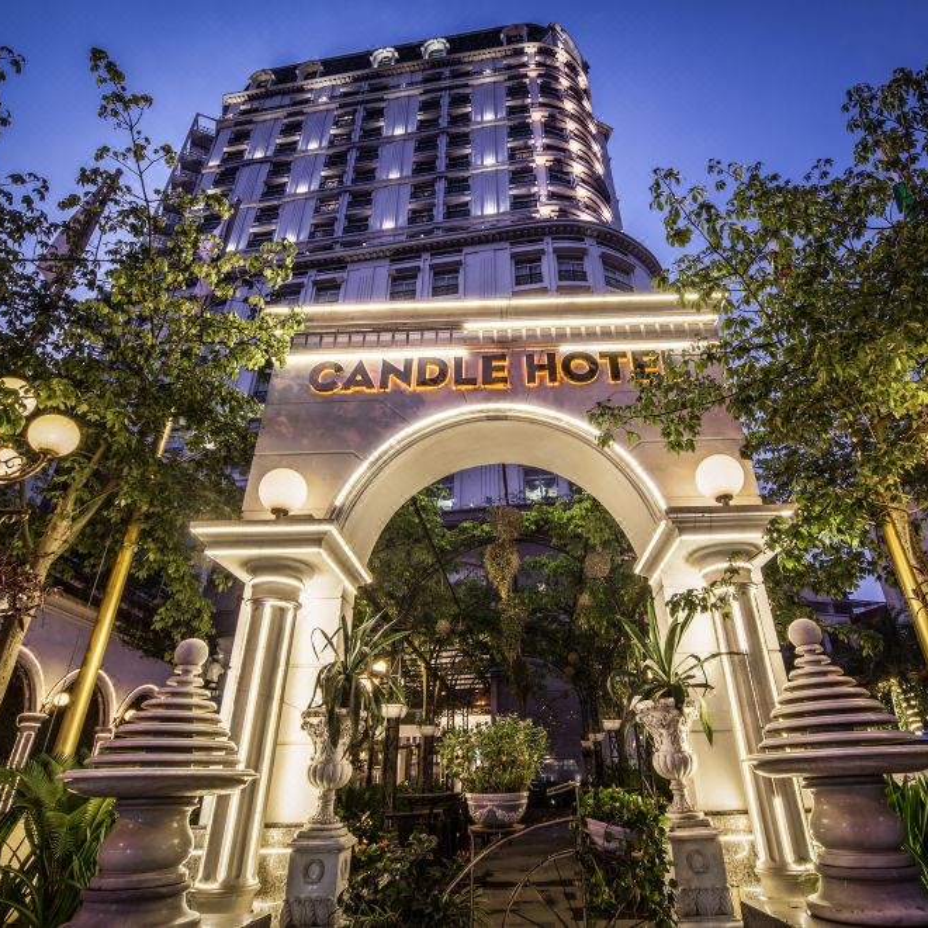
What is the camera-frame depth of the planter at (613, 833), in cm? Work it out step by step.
Edges: (584, 830), (636, 844)
Actual size across the line of sight ≈ 38.6 cm
Size in pixels = √((636 − 584)² + (844 − 830)²) = 54 px
Focal length ≈ 600 px
Distance = focal length × actual size / size in pixels = 600 × 38.6 / 54 = 428.9 cm
